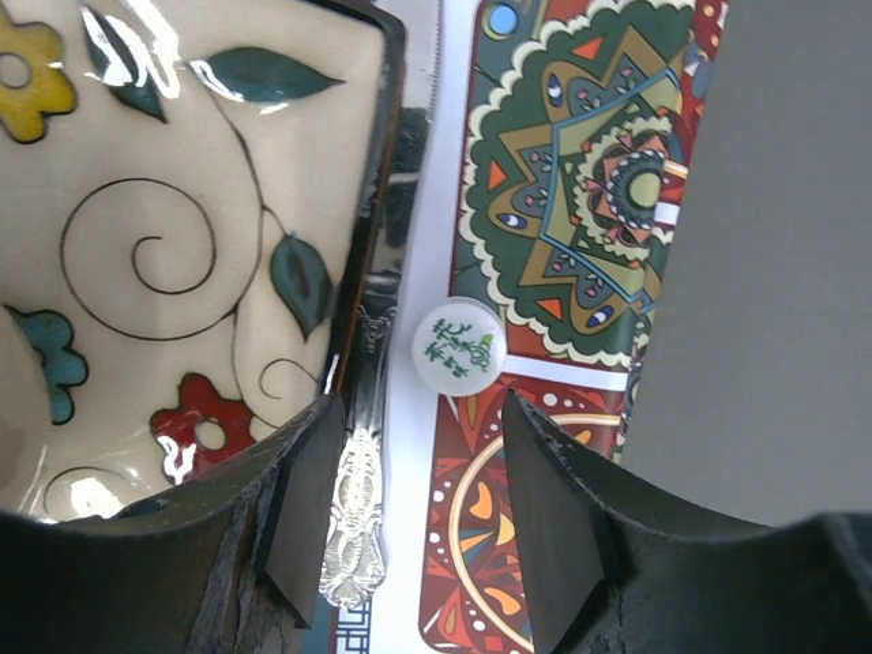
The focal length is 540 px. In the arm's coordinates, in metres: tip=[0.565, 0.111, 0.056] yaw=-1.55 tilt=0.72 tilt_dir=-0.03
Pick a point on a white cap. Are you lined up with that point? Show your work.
White cap: pixel (458, 344)
Where the gripper would land if it went straight down: (419, 381)
Offset right in the image ≈ 0.011 m
Offset up in the image ≈ 0.015 m
Image right, in the arm's axes = (cos(yaw), sin(yaw)) = (cos(-1.55), sin(-1.55)) = (0.021, -1.000)
Image up, in the arm's axes = (-sin(yaw), cos(yaw)) = (1.000, 0.021)
Move = offset right · image right + offset up · image up = 0.011 · (0.021, -1.000) + 0.015 · (1.000, 0.021) = (0.015, -0.011) m
Target = tip + move = (0.565, 0.111) + (0.015, -0.011) = (0.580, 0.100) m
Distance to move = √(0.015² + (-0.011)²) = 0.019 m
Lined up (within 0.02 m)? 0.019 < 0.02, so yes
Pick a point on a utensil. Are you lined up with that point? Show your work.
Utensil: pixel (352, 572)
Where the gripper would land if it went straight down: (419, 381)
Offset right in the image ≈ -0.023 m
Offset up in the image ≈ -0.070 m
Image right, in the arm's axes = (cos(yaw), sin(yaw)) = (cos(-1.55), sin(-1.55)) = (0.021, -1.000)
Image up, in the arm's axes = (-sin(yaw), cos(yaw)) = (1.000, 0.021)
Move = offset right · image right + offset up · image up = -0.023 · (0.021, -1.000) + (-0.070) · (1.000, 0.021) = (-0.070, 0.022) m
Target = tip + move = (0.565, 0.111) + (-0.070, 0.022) = (0.495, 0.133) m
Distance to move = √((-0.070)² + 0.022²) = 0.073 m
Lined up (within 0.02 m)? 0.073 ≥ 0.02, so no
